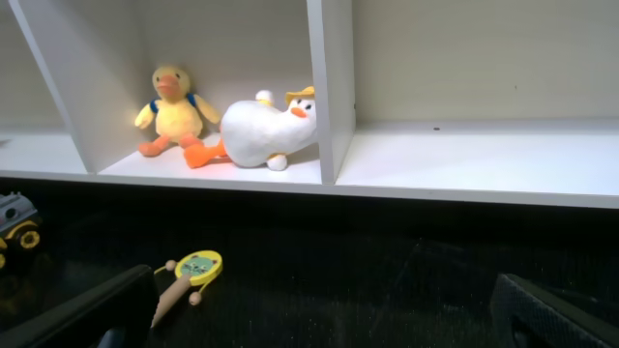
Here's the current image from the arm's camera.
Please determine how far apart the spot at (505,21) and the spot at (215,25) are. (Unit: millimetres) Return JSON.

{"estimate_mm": 381}

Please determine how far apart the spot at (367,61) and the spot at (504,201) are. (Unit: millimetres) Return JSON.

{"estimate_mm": 266}

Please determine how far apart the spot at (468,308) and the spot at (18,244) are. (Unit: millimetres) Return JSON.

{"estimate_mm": 523}

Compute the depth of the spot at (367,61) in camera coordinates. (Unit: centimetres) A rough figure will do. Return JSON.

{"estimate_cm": 45}

